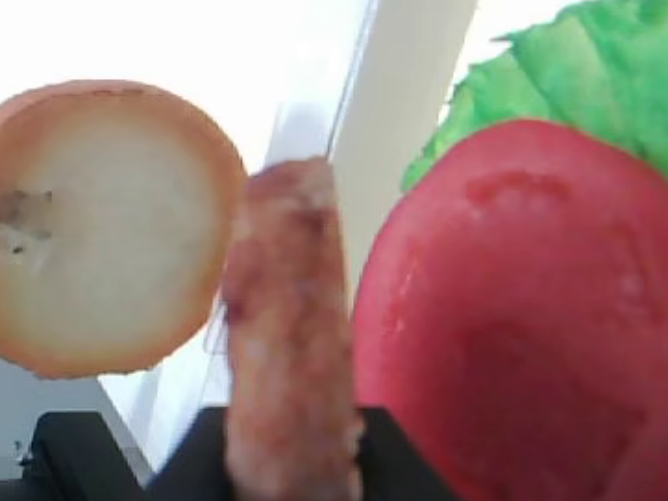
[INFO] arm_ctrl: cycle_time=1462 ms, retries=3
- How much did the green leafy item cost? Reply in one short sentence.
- I can't tell its price from the photo.
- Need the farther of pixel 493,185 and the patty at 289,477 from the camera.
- pixel 493,185
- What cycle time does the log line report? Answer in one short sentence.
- The log line reports a cycle time of 1462 ms.
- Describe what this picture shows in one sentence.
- A close-up view from a gripper shows a brown, meat-like piece between black fingers, with a round bun-like item on the left, and a red tomato-like slice and a green leafy item on the right.
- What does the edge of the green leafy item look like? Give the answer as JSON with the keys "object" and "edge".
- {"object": "green leafy item", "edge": "jagged"}
